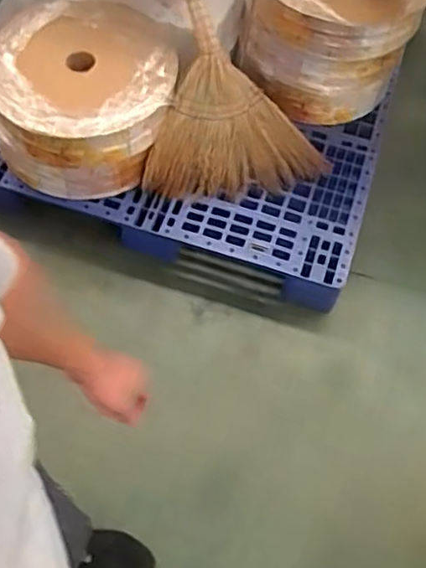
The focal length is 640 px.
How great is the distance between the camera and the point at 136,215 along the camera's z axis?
1.74m

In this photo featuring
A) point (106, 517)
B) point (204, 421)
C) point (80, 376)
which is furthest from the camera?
point (204, 421)

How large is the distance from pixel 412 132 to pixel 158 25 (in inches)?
36.02

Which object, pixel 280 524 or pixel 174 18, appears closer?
pixel 280 524

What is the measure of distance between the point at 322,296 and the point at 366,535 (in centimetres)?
59.3

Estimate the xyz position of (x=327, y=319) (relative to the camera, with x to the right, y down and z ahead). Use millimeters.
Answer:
(312, 96, 1762)

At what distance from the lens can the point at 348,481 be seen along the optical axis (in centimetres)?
162.1

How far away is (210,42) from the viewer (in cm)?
163.9

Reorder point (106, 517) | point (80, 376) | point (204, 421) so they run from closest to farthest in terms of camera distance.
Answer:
point (80, 376) → point (106, 517) → point (204, 421)

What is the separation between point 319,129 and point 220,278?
53.9 centimetres

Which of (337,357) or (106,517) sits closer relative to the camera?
(106,517)

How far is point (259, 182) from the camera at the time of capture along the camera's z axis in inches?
70.98

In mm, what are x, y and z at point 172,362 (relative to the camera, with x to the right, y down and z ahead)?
(-109, 210, 1739)

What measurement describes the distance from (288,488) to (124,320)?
24.11 inches

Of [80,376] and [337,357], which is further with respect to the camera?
[337,357]

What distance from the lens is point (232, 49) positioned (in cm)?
185.8

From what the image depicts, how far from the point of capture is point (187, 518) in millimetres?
1540

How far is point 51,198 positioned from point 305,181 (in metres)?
0.71

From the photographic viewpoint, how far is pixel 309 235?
68.27 inches

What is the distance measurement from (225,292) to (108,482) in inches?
23.13

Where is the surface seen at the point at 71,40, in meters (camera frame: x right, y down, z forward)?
(-0.375, -0.646, 1.686)

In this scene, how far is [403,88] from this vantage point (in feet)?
7.03

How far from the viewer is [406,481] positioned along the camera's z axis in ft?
5.32
